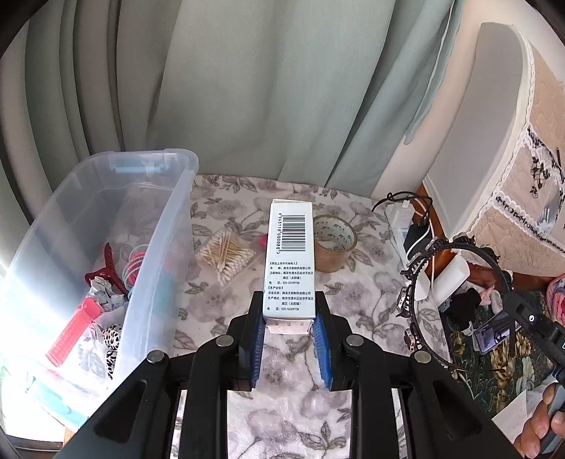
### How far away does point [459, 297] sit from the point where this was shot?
411 millimeters

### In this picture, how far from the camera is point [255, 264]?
351 millimeters

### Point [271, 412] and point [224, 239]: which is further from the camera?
Point [224, 239]

